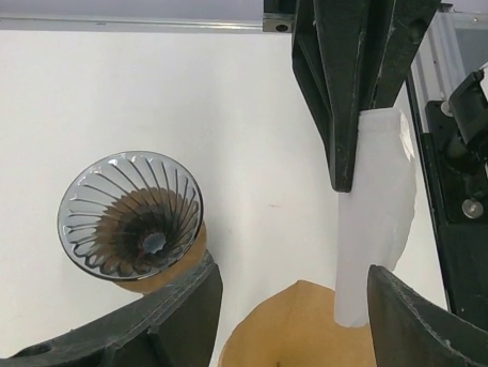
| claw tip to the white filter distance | 57 mm. |
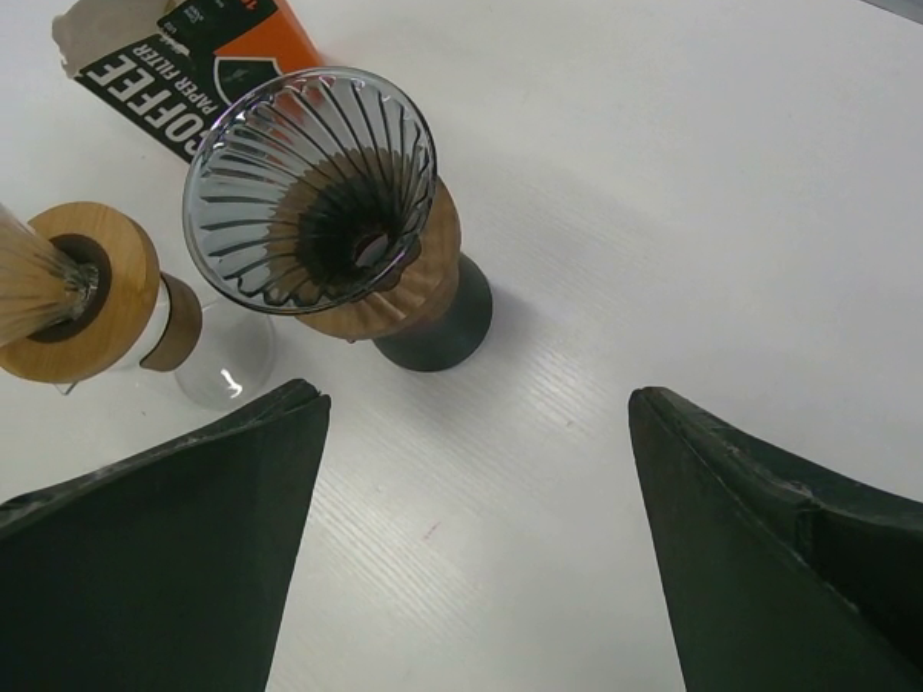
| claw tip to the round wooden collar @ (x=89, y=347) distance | 253 mm. |
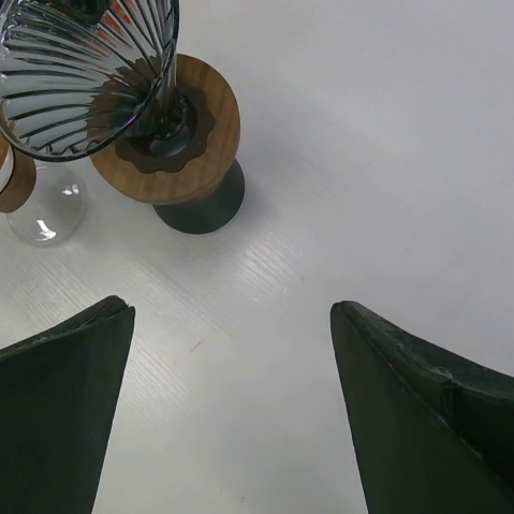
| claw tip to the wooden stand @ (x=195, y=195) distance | 128 mm. |
